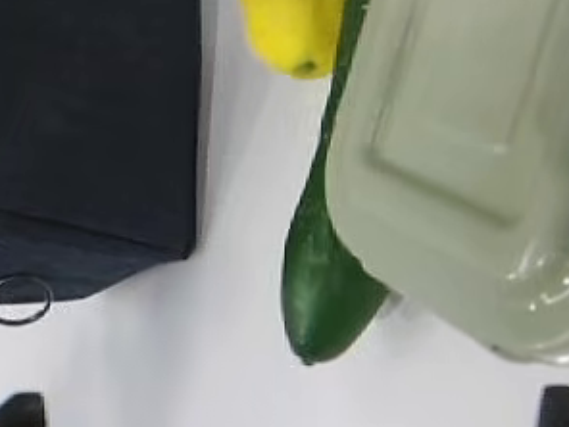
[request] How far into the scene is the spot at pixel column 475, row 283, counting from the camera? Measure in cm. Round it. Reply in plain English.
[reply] Estimated at 19 centimeters.
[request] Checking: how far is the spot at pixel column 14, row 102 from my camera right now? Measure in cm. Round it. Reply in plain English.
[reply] That's 37 centimeters.
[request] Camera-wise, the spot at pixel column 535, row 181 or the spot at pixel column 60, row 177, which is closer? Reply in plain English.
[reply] The spot at pixel column 535, row 181 is closer to the camera.
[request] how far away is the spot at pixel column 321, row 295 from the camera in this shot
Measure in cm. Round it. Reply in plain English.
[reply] About 28 centimeters.
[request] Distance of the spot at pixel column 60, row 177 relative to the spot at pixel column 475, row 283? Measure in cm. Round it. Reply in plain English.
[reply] They're about 24 centimeters apart.
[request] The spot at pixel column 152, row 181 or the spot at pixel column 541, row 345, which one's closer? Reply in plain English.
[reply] That's the spot at pixel column 541, row 345.
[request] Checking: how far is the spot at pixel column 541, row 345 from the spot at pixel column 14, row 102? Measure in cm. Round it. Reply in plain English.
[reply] Approximately 26 centimeters.
